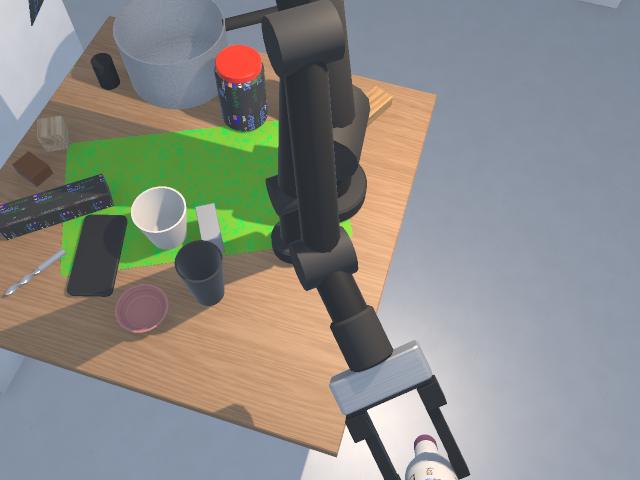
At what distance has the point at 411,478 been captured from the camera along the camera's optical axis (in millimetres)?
638

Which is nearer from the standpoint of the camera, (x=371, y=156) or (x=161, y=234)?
(x=161, y=234)

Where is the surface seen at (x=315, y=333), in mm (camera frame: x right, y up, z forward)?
(-7, -144, 899)

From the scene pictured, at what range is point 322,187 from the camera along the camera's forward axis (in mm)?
591

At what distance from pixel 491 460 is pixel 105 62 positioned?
1.209 m

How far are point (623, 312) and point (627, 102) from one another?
77.6cm

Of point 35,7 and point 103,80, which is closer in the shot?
point 35,7

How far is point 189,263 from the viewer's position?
2.871ft

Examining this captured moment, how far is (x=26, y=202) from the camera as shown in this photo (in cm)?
95.6

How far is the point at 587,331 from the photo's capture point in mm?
1549

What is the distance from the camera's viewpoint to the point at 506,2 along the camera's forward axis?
7.126ft

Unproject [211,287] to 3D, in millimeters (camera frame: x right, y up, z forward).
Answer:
(-157, -69, 849)

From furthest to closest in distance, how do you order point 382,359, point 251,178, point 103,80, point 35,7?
point 103,80, point 251,178, point 35,7, point 382,359

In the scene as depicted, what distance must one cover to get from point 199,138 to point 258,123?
11.2 centimetres

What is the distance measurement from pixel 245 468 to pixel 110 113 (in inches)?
33.23

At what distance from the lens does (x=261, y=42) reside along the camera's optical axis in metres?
2.041

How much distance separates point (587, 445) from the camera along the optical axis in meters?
1.407
